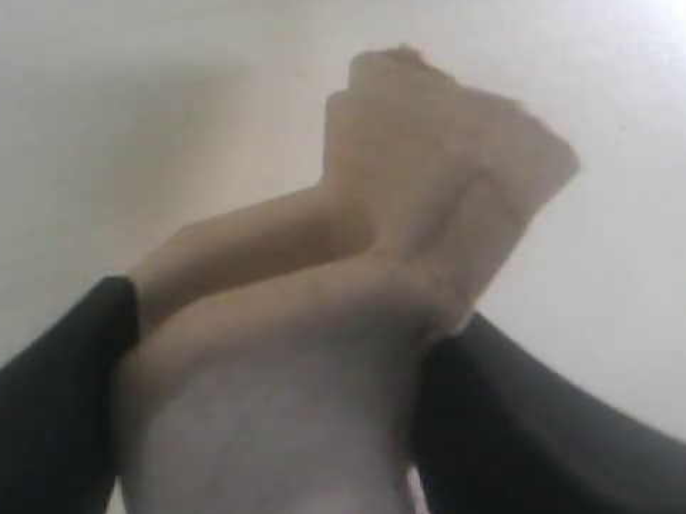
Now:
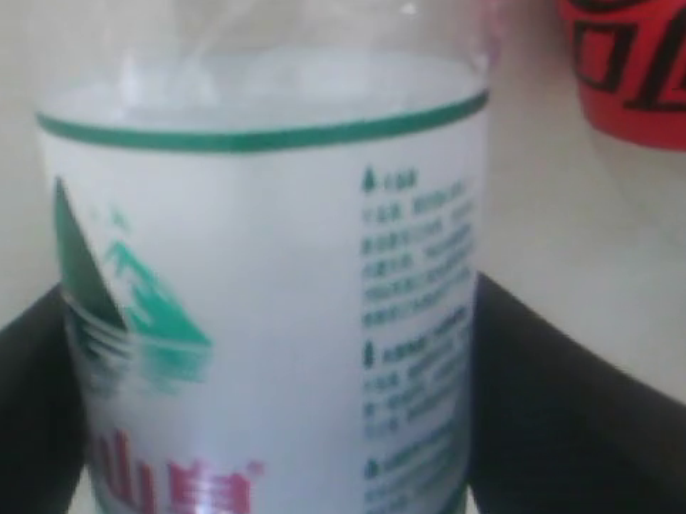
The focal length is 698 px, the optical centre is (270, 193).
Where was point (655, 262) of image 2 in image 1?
out of view
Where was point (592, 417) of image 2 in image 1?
on the gripper
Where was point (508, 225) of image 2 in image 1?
out of view
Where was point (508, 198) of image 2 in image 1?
out of view
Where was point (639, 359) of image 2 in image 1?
out of view
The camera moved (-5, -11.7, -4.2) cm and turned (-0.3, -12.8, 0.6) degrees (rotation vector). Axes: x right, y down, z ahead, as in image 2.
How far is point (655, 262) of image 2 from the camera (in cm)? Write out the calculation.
Match in image 1: out of view, so can't triangulate
Estimated depth ≈ 17.5 cm
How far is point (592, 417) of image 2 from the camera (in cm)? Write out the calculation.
Match in image 1: it moves with the camera, so can't triangulate
Estimated depth ≈ 8.0 cm
